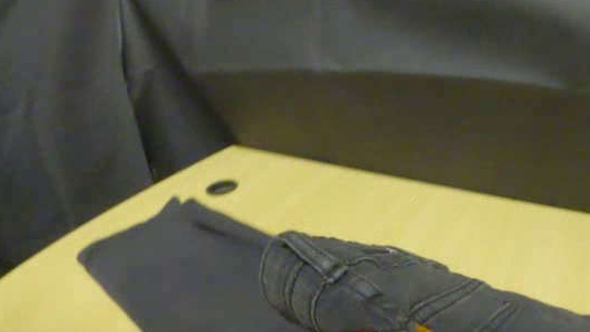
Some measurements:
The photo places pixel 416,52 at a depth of 42 centimetres.
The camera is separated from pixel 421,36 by 41 centimetres.
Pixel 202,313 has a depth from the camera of 33 centimetres.
